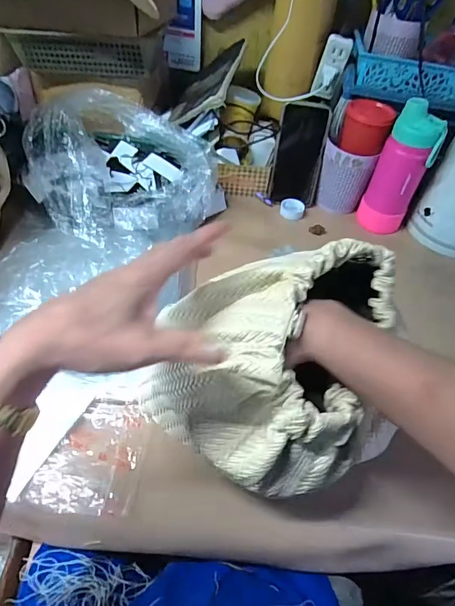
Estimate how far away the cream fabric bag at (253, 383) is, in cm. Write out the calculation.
Edge pixels: (280, 255), (280, 498)
Real size ≈ 19.2 cm
Size in pixels = 498 - 255 = 243 px
Focal length ≈ 410 px
Depth = focal length · real size / size in pixels = 410 · 19.2 / 243 = 32.4 cm
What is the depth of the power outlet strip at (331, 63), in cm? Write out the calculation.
Edge pixels: (342, 36), (320, 98)
Real size ≈ 11.2 cm
Size in pixels = √((342 - 320)² + (98 - 36)²) = 66 px
Depth = focal length · real size / size in pixels = 410 · 11.2 / 66 = 69.6 cm
